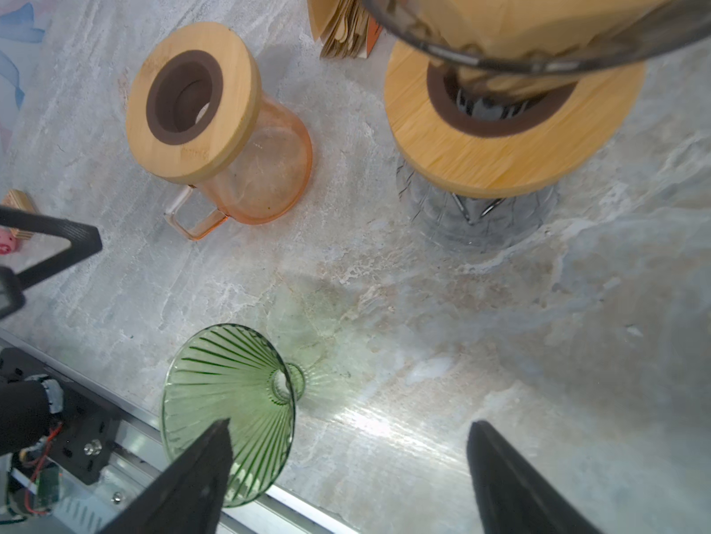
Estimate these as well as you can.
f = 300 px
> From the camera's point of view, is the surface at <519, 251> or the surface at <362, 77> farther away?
surface at <362, 77>
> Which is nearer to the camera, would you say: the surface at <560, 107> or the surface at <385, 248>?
surface at <560, 107>
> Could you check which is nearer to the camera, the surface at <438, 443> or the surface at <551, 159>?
surface at <551, 159>
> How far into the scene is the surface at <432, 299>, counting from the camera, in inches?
9.0
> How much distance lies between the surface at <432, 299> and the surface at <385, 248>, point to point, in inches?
2.1
